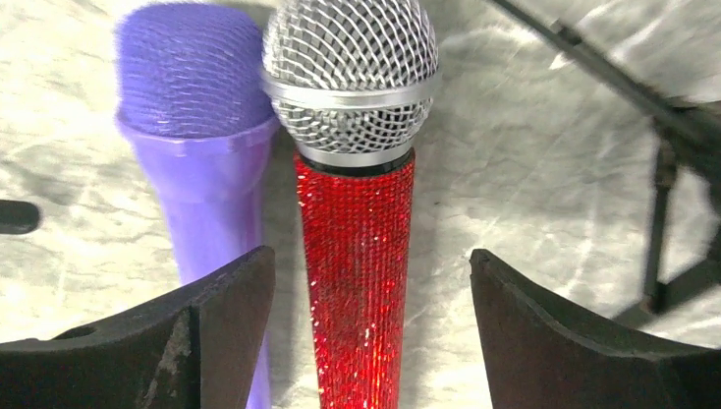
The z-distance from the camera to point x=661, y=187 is 0.13 metres.
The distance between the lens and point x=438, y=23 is 0.14 metres.
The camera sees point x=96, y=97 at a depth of 0.18 metres.
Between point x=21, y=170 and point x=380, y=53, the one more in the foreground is point x=380, y=53.
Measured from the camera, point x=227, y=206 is 0.15 metres away.
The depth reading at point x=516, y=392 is 0.09 metres.
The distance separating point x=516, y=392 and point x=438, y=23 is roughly 0.11 metres.
